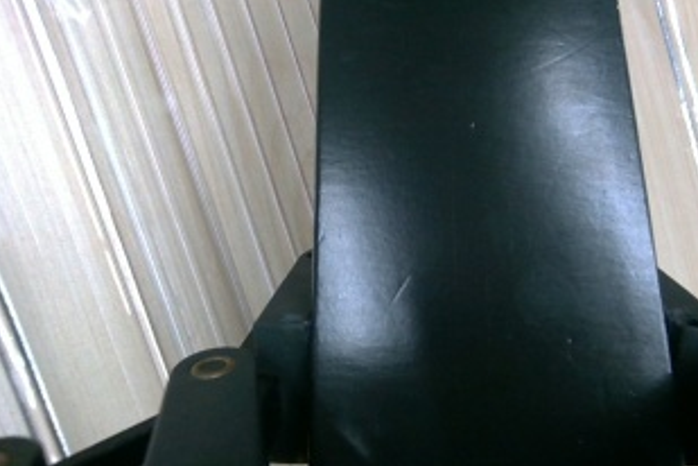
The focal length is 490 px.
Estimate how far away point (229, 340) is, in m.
0.162
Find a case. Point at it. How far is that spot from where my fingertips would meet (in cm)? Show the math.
Where the fingertips would meet: at (462, 286), depth: about 11.2 cm
Case: at (489, 204), depth: about 7.6 cm
Forward = object depth - fingertip depth = 7.6 - 11.2 = -3.6 cm
Right of the fingertips: about 0.1 cm
Down from the fingertips: about -1.5 cm
Distance = sqrt(forward^2 + right^2 + down^2) = sqrt((-3.6)^2 + 0.1^2 + (-1.5)^2) = 3.9 cm
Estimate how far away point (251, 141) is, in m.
0.166
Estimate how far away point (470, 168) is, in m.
0.077
